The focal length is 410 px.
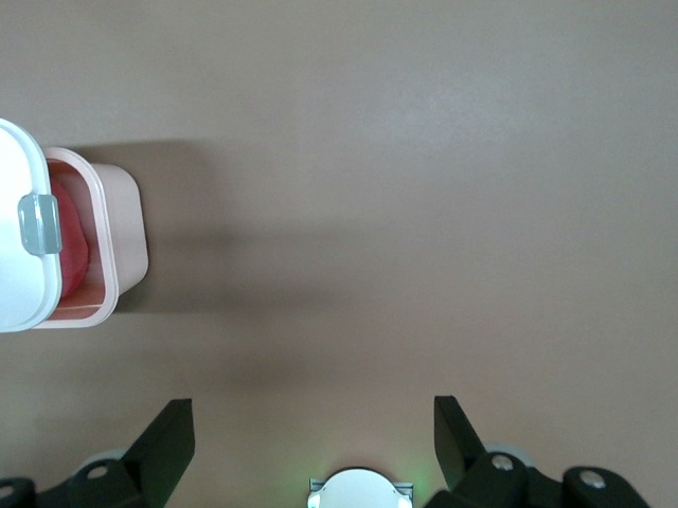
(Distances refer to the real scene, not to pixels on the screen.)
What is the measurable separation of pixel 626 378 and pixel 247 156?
2.302 ft

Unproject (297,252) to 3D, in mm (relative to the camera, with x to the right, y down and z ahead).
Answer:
(-71, -5, 655)

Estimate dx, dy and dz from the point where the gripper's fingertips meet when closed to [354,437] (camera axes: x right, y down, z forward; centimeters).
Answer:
(3.3, 26.1, 55.5)

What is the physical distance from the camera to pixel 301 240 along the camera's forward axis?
65.0 centimetres

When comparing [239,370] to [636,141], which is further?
[239,370]

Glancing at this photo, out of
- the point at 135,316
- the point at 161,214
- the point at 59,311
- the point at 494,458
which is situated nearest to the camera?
the point at 494,458

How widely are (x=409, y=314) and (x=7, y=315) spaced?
0.544m

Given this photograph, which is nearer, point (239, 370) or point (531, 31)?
point (531, 31)

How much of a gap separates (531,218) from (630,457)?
0.451 m

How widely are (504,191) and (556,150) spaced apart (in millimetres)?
91

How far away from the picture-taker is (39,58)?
0.618 metres

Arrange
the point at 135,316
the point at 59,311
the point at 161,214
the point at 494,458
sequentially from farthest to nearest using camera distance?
the point at 135,316
the point at 161,214
the point at 59,311
the point at 494,458

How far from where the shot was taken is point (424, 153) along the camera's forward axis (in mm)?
608

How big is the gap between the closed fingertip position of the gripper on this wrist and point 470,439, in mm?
68

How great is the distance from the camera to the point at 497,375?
67.4 cm

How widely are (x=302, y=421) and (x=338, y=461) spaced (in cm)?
10.1

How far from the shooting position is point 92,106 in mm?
628

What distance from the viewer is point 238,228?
653mm

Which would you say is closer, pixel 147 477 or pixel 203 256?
pixel 147 477

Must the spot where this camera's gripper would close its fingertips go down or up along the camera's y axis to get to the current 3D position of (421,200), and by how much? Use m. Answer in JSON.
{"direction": "up", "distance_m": 0.144}

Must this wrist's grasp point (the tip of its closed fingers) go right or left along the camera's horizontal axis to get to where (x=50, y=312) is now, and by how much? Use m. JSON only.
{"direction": "left", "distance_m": 0.344}

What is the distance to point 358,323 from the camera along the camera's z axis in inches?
26.48

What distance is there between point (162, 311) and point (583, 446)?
0.750 m

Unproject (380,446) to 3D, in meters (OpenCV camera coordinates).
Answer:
(0.069, 0.336, 0.719)

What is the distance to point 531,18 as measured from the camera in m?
0.558

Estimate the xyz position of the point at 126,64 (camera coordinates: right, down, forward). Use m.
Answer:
(-0.323, -0.289, 0.611)

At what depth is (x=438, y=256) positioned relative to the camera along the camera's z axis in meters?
0.640
